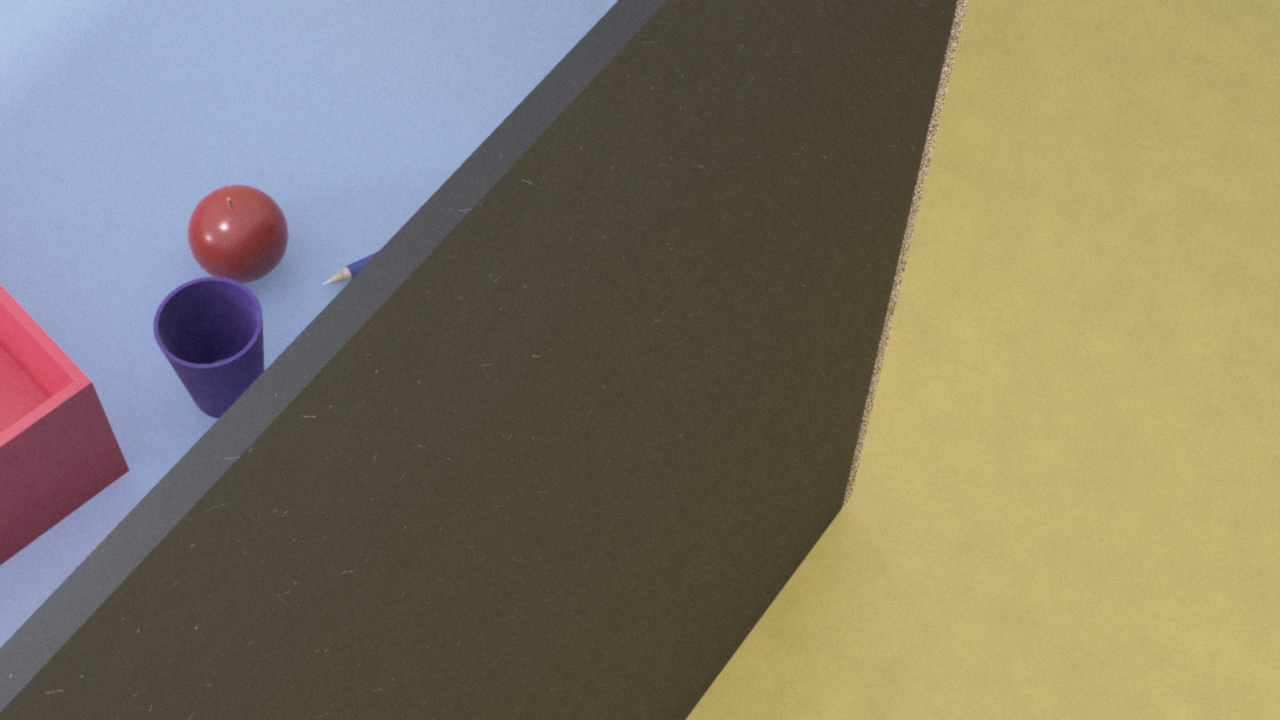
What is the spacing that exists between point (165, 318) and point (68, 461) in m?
0.116

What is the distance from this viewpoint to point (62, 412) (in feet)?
4.181

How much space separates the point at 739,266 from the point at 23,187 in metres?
0.554

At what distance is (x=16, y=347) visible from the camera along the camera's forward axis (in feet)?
4.502

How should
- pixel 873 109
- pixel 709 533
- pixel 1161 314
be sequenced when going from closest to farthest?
pixel 873 109
pixel 709 533
pixel 1161 314

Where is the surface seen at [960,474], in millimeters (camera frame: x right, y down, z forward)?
(357, 127, 2218)

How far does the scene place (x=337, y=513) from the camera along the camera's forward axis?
0.992 meters

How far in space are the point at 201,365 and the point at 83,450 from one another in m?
0.096

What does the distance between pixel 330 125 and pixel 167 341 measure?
0.262m

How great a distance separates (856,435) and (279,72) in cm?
75.9

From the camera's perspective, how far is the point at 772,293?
4.835 ft

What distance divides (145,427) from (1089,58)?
1524 millimetres

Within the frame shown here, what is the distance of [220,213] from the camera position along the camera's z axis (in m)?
1.413

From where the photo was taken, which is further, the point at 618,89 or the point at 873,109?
the point at 873,109

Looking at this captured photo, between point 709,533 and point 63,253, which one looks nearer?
point 63,253

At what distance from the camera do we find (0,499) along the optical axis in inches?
50.71

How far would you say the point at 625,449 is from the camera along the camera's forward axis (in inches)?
53.60

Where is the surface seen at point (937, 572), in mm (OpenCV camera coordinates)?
(322, 230, 2155)

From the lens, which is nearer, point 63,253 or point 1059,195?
point 63,253

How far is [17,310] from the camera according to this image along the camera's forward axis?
1303 mm

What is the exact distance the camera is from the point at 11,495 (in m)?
1.294

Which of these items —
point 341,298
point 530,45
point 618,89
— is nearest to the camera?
point 341,298

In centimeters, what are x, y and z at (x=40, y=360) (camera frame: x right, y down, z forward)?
(-39.9, 0.0, 132.8)
